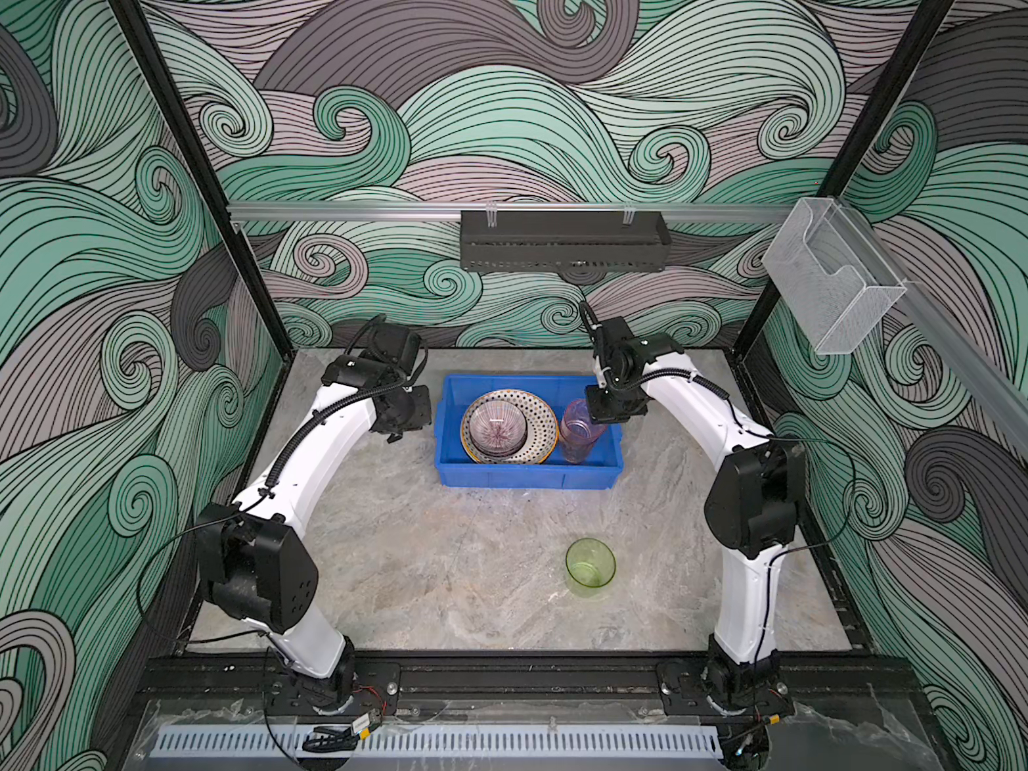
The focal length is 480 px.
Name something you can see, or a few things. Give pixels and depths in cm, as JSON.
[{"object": "blue plastic bin", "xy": [461, 468], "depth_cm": 96.8}, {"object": "yellow rim dotted plate", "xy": [542, 420], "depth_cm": 103.7}, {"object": "pink striped bowl", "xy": [498, 426], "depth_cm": 98.7}, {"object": "green transparent cup", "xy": [591, 563], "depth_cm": 87.1}, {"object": "black base rail", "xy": [171, 686], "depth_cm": 76.3}, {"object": "white slotted cable duct", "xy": [165, 741], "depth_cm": 71.0}]
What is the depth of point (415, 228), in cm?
101.9
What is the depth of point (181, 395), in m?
0.87
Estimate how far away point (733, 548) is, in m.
0.56
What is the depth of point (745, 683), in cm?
64.0
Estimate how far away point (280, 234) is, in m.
1.02
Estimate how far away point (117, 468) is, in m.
0.72
